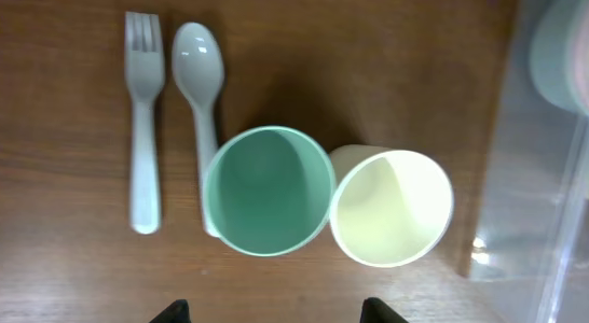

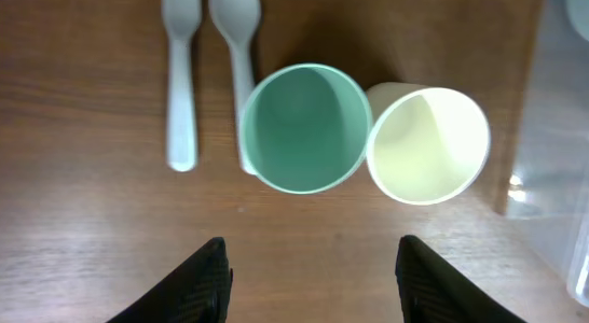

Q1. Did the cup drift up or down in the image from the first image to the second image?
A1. up

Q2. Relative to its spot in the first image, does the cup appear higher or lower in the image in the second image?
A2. higher

